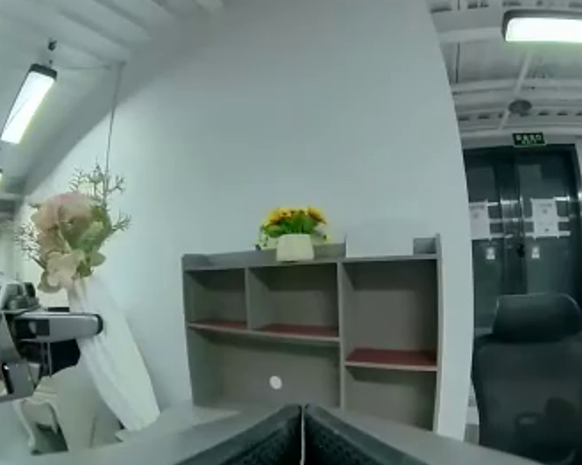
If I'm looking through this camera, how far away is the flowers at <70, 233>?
253 mm

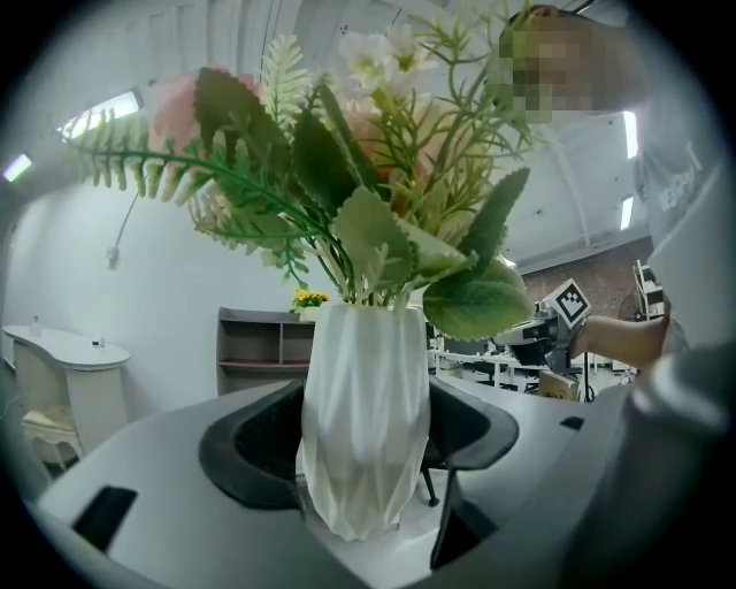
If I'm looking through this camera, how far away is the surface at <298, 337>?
921 mm

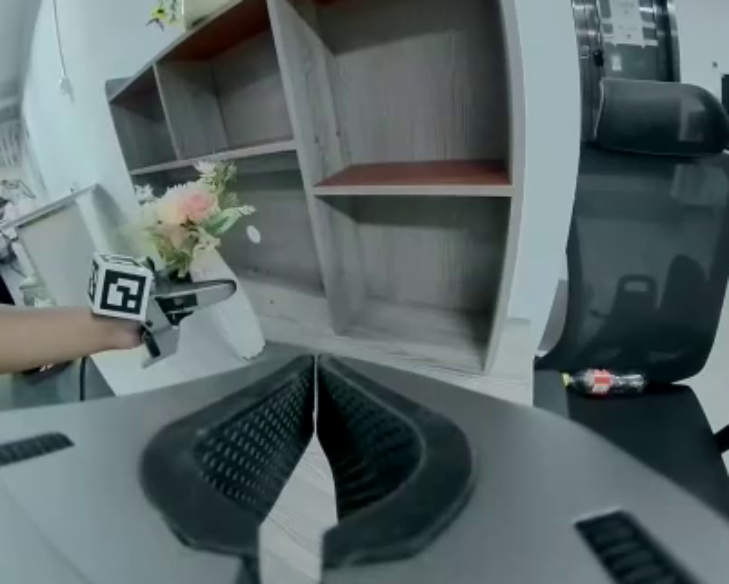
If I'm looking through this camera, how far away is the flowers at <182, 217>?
283 mm

